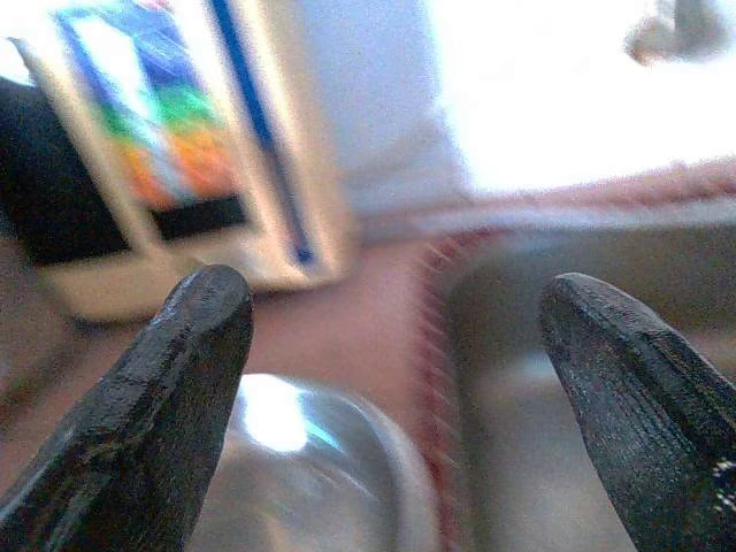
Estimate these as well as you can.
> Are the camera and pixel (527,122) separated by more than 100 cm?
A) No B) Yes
A
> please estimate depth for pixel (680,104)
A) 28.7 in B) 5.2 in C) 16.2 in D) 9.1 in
C
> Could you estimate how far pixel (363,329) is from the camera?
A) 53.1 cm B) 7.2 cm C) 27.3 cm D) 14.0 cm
C
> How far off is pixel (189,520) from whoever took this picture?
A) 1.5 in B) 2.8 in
B
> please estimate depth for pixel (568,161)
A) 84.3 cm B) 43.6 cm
B
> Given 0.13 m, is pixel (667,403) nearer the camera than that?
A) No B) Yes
B
